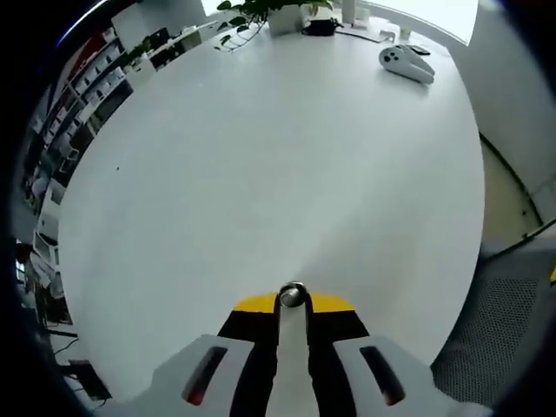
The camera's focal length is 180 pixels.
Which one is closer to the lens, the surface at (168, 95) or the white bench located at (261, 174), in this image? the white bench located at (261, 174)
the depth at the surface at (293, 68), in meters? 0.290 meters
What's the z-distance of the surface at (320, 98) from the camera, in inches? 9.4 inches
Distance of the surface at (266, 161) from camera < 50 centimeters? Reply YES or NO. YES
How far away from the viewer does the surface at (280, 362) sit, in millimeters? 127 millimeters
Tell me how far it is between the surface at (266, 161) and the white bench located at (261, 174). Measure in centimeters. 1.8 centimeters
